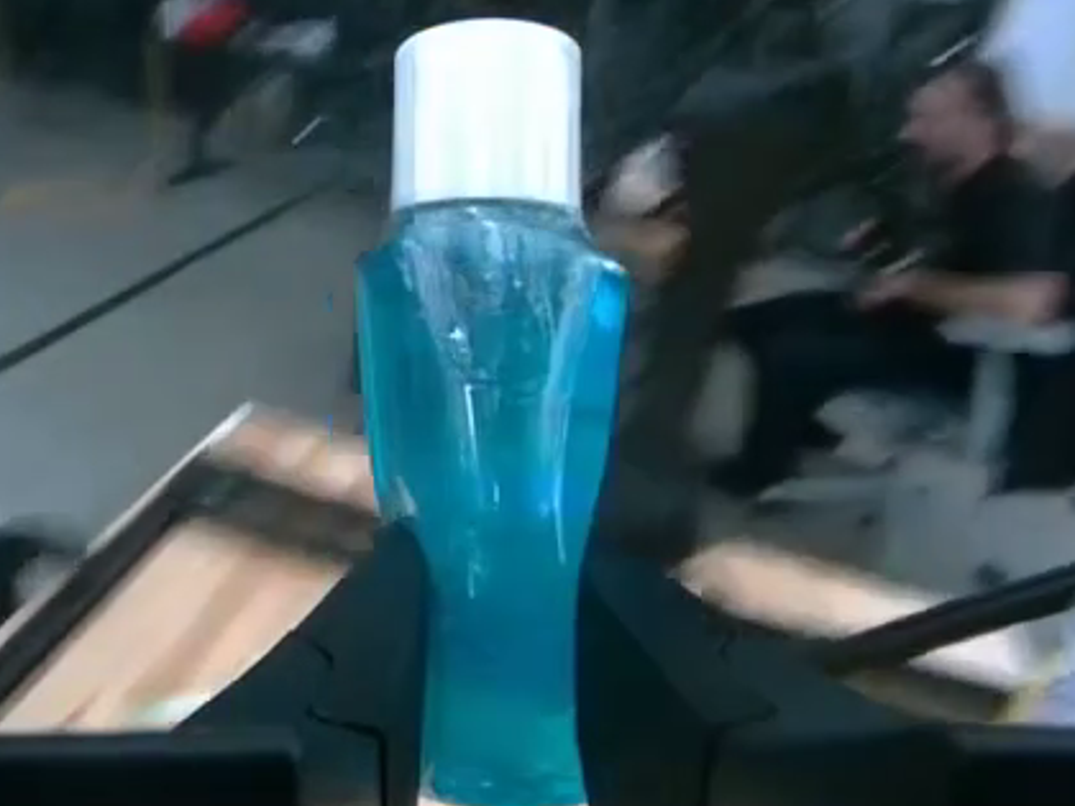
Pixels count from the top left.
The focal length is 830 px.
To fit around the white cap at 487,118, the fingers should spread 2 centimeters.
